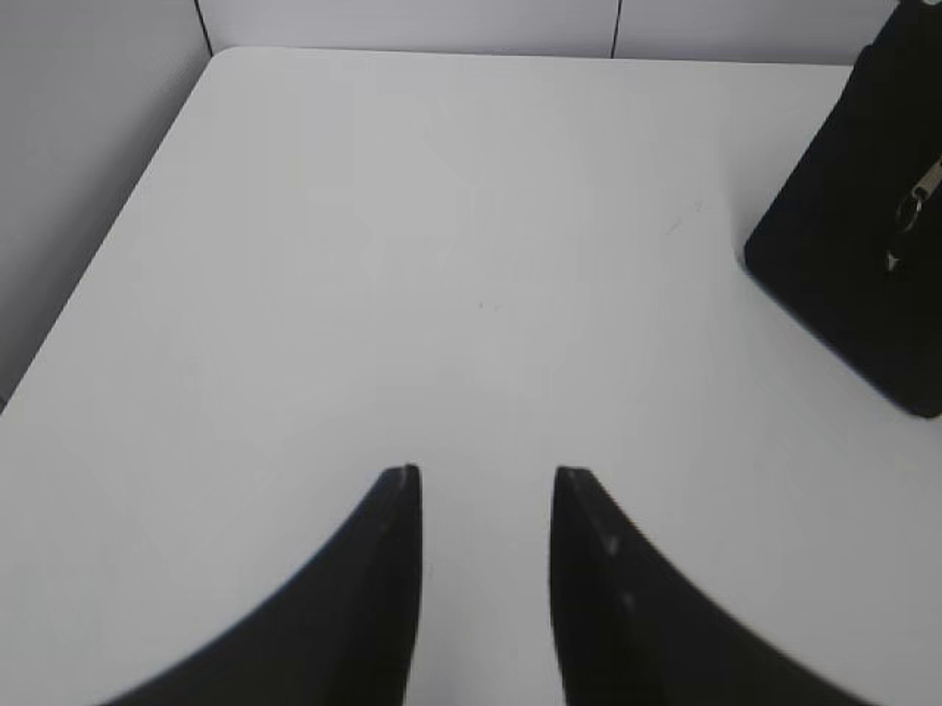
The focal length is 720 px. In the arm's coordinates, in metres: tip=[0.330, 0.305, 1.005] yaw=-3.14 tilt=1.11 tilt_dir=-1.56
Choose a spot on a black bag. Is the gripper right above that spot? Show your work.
Black bag: pixel (869, 221)
Spot straight below the gripper: below the image
Error right in the image ≈ 0.212 m
Error up in the image ≈ 0.260 m
Image right, in the arm's axes = (cos(yaw), sin(yaw)) = (cos(-3.14), sin(-3.14)) = (-1.000, -0.002)
Image up, in the arm's axes = (-sin(yaw), cos(yaw)) = (0.002, -1.000)
Move = error right · image right + error up · image up = 0.212 · (-1.000, -0.002) + 0.260 · (0.002, -1.000) = (-0.211, -0.260) m
Target = tip + move = (0.330, 0.305) + (-0.211, -0.260) = (0.119, 0.045) m
Length of the move = √((-0.211)² + (-0.260)²) = 0.335 m
Lined up (within 0.02 m)? 0.335 ≥ 0.02, so no
